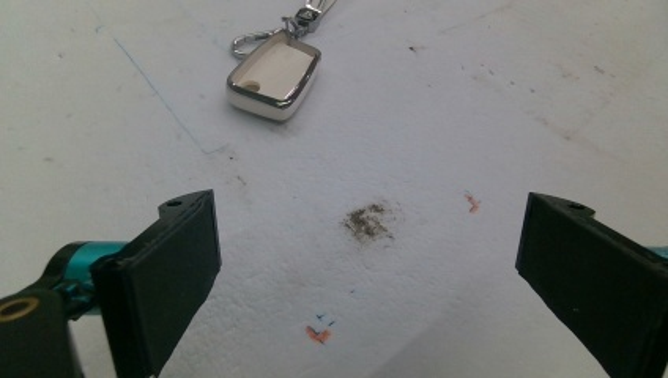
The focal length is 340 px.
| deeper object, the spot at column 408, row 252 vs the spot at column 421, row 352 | spot at column 408, row 252 |
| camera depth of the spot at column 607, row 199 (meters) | 0.183 |
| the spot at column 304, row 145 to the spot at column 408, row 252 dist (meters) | 0.078 |
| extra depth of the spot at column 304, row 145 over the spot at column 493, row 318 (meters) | 0.047 |
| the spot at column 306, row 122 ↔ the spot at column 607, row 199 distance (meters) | 0.170 |
